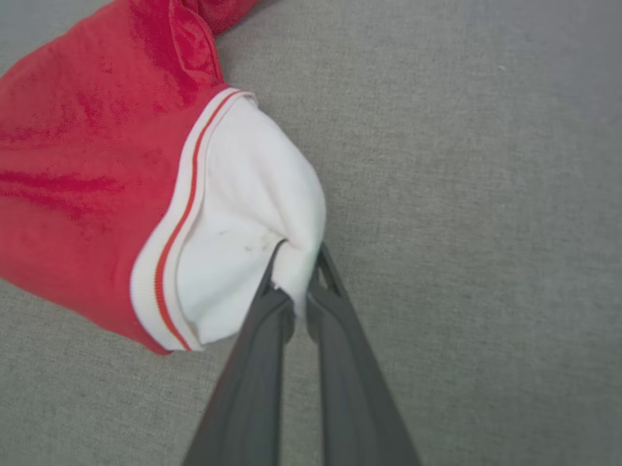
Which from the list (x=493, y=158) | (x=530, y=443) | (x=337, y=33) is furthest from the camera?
(x=337, y=33)

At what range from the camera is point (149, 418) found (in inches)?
6.01

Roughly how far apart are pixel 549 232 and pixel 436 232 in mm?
54

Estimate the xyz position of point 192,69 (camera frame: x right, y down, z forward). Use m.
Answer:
(-0.076, -0.105, 0.199)

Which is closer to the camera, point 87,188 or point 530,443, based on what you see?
point 530,443

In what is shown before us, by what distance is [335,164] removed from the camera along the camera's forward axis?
0.179 meters

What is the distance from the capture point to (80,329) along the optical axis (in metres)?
0.166

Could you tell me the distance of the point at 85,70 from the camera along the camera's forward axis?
0.624 ft

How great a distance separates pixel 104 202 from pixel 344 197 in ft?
0.429

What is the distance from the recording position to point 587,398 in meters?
0.139

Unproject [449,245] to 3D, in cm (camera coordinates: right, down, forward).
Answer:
(6.9, 0.6, 16.1)

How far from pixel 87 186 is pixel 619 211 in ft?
0.926

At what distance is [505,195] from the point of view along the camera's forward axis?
6.54 inches

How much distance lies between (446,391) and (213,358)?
0.110 meters

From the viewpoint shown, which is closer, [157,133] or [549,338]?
[549,338]

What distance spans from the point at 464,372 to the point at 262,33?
242 millimetres

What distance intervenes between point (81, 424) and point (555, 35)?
1.170ft

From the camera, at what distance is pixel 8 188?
0.171 m

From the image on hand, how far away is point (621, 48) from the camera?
19.1 centimetres

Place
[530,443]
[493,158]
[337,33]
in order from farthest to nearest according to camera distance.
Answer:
[337,33] > [493,158] > [530,443]

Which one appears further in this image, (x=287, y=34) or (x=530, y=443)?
(x=287, y=34)

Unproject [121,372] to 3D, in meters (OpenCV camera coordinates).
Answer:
(-0.098, 0.072, 0.159)

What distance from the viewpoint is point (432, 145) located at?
0.178m
